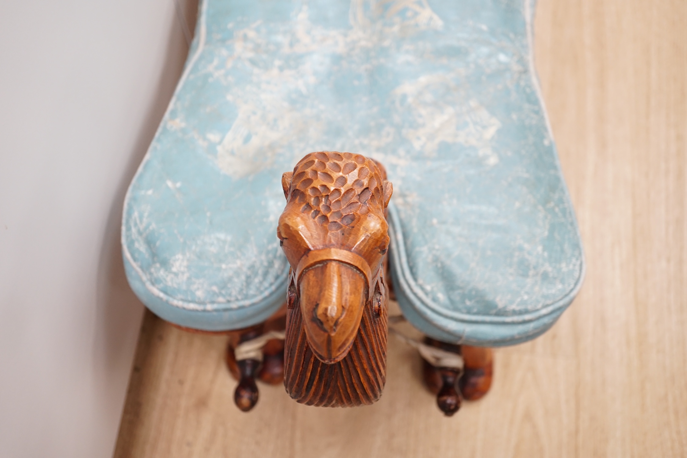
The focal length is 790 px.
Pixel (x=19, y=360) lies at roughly 767 millimeters from the camera.
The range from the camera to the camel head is 597 millimeters.
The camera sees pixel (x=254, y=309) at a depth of 803 millimeters.
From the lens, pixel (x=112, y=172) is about 895 millimeters away.
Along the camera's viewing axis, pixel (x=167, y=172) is 853 millimeters out.
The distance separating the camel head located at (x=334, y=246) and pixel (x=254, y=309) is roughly 232 millimeters.
